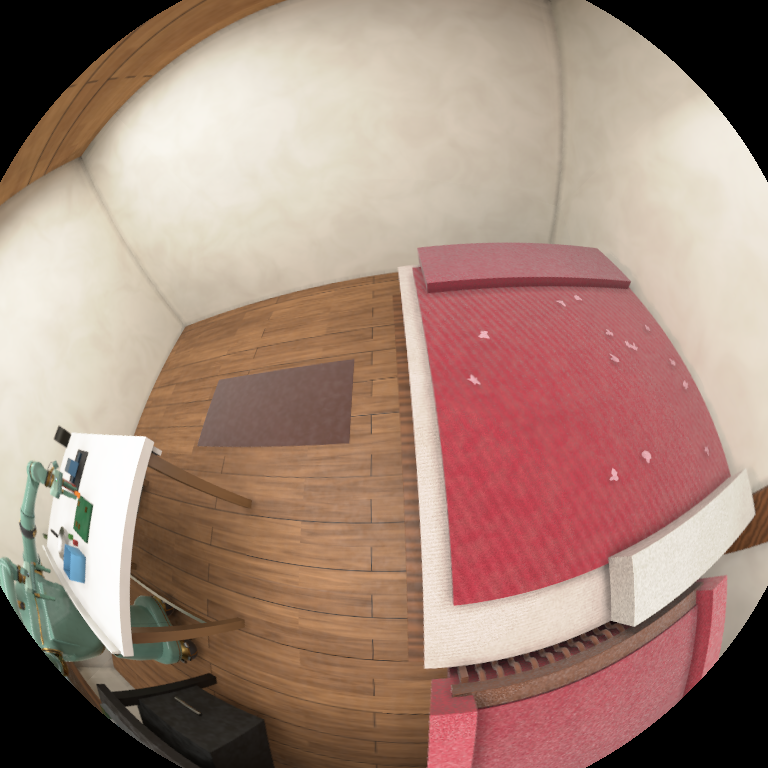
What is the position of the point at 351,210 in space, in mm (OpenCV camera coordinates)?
(-262, -1397, 1775)

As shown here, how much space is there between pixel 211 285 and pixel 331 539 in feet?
8.691

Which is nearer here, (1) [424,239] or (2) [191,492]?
(2) [191,492]

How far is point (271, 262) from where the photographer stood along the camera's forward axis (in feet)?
6.941

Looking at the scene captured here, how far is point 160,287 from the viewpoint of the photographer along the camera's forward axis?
210.1cm

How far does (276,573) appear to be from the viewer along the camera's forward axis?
3.318 feet

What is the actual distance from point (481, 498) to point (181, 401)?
2.412 m

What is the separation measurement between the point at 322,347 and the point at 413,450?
1.112 metres

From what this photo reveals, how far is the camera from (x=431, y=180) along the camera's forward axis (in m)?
1.559

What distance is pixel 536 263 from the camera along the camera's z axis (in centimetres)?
113.9

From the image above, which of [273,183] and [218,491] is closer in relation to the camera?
[218,491]

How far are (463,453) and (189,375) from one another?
2486 millimetres

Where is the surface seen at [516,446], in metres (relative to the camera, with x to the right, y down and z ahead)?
(0.404, 0.191, 0.712)

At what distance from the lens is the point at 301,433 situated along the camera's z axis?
1.468 meters

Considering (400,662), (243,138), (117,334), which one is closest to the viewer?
(400,662)

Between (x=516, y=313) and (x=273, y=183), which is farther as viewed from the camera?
(x=273, y=183)

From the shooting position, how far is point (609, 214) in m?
1.010

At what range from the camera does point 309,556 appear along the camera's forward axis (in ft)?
3.467

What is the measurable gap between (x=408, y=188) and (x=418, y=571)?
2359 millimetres

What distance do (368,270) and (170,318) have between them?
247.1 centimetres

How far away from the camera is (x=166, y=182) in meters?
1.211

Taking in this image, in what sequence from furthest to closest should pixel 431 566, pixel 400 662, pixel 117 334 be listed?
pixel 117 334 → pixel 400 662 → pixel 431 566

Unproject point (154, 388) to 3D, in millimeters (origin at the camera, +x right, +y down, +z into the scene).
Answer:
(-2492, 49, 2068)
